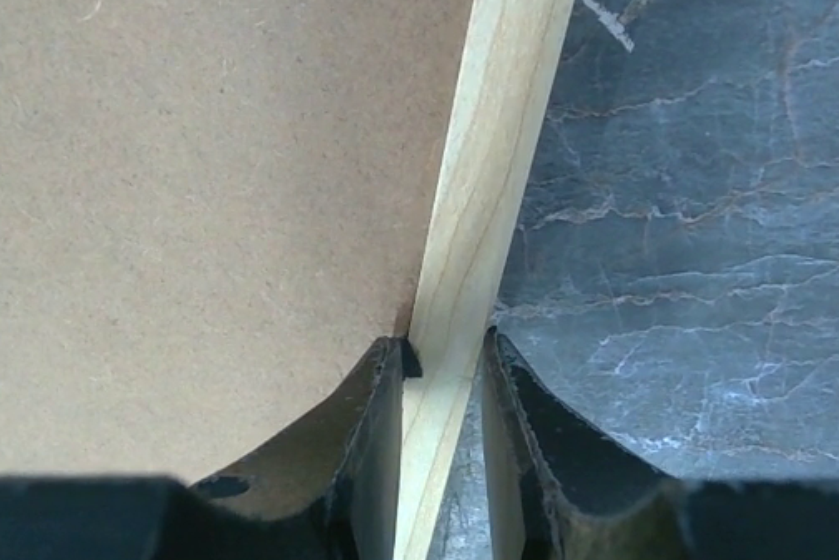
forward gripper travel left to the brown board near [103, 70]: 30 millimetres
the brown board offset from gripper (L/R): left 62 millimetres
